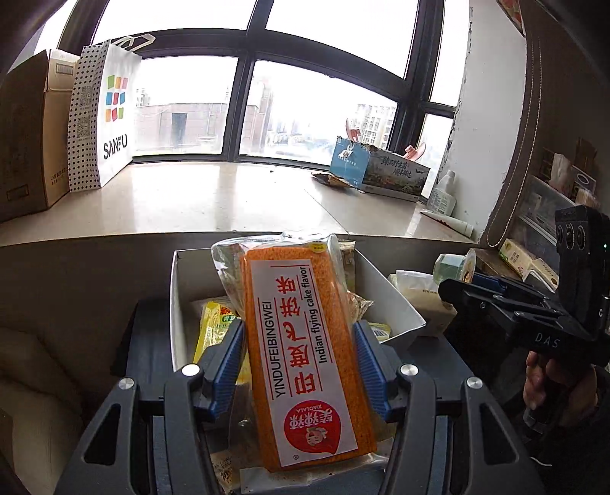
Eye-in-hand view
<question>how far away is the surface at (202, 231) from the camera in this shot
In mm, please.</question>
<answer>323</answer>
<question>Ranking the orange cake packet at (305, 342) and the white box at (389, 297) by distance from the camera, which comes out farther?</question>
<answer>white box</answer>
<question>I want to know how far the surface at (220, 146) is from the camera. In mm, please.</question>
<answer>748</answer>
<question>Roughly how far is the surface at (132, 254) from the white box at (389, 297) in the actual scene? In mm, please.</question>
<answer>395</answer>
<question>Identify whichever of the surface at (132, 254) and the surface at (165, 176) lies farther from the camera.</question>
<answer>surface at (165, 176)</answer>
<question>Give me the depth of the surface at (323, 395). In mm, please.</question>
<answer>93</answer>
<question>Which of the two, the surface at (372, 321) or the surface at (183, 194), is further from the camera?</question>
<answer>surface at (183, 194)</answer>
<question>How far does the surface at (372, 321) sit from the orange cake packet at (305, 342)? In mm, please.</question>
<answer>277</answer>
